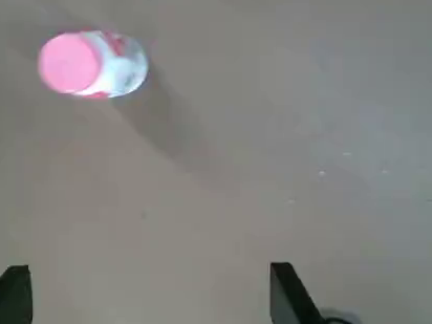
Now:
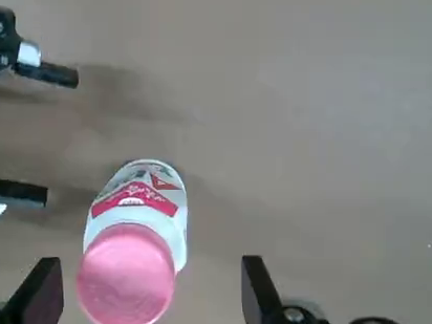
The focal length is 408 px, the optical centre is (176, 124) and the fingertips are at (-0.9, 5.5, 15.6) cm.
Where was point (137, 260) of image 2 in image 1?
[80, 55]
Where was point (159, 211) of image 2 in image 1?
[112, 46]
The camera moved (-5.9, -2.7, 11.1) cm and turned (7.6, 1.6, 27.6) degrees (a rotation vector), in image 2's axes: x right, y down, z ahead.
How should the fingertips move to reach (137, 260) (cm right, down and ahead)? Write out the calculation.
In image 1: (80, 55)
Lens distortion: small
Corrected for the turn = (80, 55) rotated by (-7.6, -1.6, -27.6) degrees = (61, 162)
Shift in y = 162 - 260 = -98 px
Pixels from centre = 162 - 124 = 38 px
Depth = (focal length * move down - pixels from centre * move ahead) / shift = (408 * (-2.7) - 38 * 11.1) / (-98) = (-1101.6 - 421.8) / (-98) = -1523.4 / (-98) = 15.5 cm
Right of the camera = (x - centre x) * depth / focal length = (137 - 176) * 15.5 / 408 = -1.5 cm
Down from the camera = (y - centre y) * depth / focal length = (260 - 124) * 15.5 / 408 = 5.2 cm
From the fingertips = (right, down, depth) - fingertips = (-1.5, 5.2, 15.5) - (-0.9, 5.5, 15.6) = (-0.6, -0.3, -0.1) cm
Between the fingers? yes
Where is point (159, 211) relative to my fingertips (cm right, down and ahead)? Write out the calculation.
In image 1: (112, 46)
Lens distortion: small
Corrected for the turn = (112, 46) rotated by (-7.6, -1.6, -27.6) degrees = (85, 139)
Shift in x = 85 - 159 = -74 px
Pixels from centre = 85 - 176 = -91 px
Depth = (focal length * move right - pixels from centre * move ahead) / shift = (408 * (-5.9) - (-91) * 11.1) / (-74) = (-2407.2 - (-1010.1)) / (-74) = -1397.1 / (-74) = 18.9 cm
Right of the camera = (x - centre x) * depth / focal length = (159 - 176) * 18.9 / 408 = -0.8 cm
Down from the camera = (y - centre y) * depth / focal length = (211 - 124) * 18.9 / 408 = 4.0 cm
From the fingertips = (right, down, depth) - fingertips = (-0.8, 4.0, 18.9) - (-0.9, 5.5, 15.6) = (0.1, -1.5, 3.3) cm
Between the fingers? no
